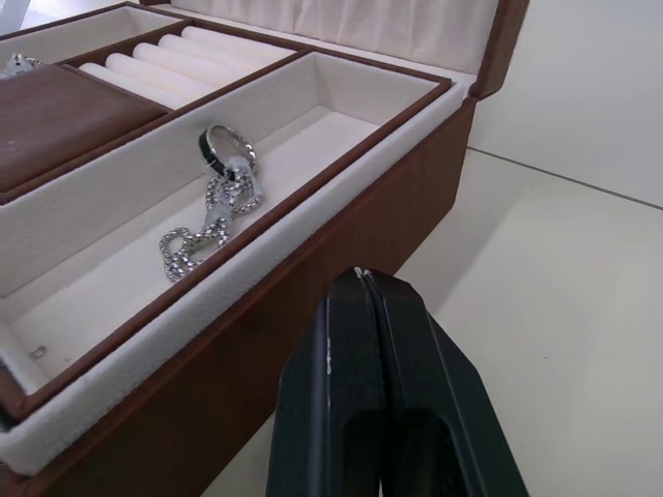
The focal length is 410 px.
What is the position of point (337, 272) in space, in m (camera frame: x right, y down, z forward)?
(0.002, 0.007, 0.114)

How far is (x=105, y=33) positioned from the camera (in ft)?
0.748

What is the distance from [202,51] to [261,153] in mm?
68

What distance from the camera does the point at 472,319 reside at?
147 mm

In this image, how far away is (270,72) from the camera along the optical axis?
0.153 meters

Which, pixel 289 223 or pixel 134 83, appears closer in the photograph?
pixel 289 223

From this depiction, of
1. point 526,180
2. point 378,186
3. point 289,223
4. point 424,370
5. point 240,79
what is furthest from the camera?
point 526,180

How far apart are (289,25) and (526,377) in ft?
0.631

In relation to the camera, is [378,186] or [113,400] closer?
[113,400]

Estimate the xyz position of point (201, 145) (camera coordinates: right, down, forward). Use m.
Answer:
(-0.044, -0.034, 0.137)

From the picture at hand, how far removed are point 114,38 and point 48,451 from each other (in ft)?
0.792

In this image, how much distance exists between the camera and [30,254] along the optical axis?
0.366 feet

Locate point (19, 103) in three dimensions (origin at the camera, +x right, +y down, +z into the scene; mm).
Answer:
(-112, -52, 144)

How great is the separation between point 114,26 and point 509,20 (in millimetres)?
214

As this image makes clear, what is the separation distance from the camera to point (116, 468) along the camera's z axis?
0.075 metres

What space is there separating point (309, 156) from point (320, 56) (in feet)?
0.152

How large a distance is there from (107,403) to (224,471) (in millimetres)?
55

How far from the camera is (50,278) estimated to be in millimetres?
115

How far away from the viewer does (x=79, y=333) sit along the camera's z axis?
0.341 ft

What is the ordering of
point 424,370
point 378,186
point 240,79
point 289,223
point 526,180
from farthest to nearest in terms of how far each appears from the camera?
1. point 526,180
2. point 240,79
3. point 378,186
4. point 289,223
5. point 424,370

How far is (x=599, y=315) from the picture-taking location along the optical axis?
144 mm

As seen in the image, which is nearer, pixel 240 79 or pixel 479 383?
pixel 479 383

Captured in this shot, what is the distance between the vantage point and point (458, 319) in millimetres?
147
